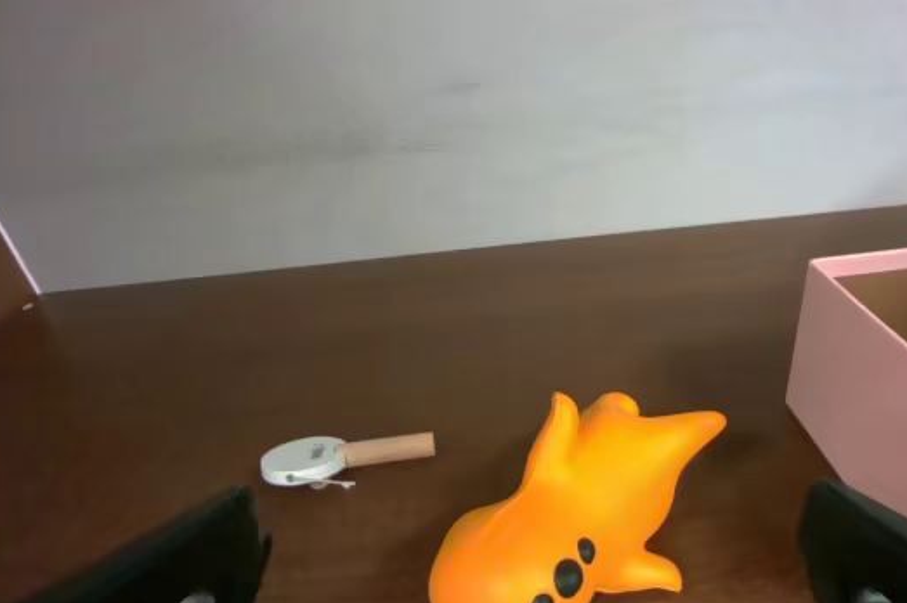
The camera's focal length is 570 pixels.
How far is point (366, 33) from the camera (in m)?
0.515
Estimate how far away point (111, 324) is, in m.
0.547
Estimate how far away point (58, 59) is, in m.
0.517
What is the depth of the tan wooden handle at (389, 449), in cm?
33.5
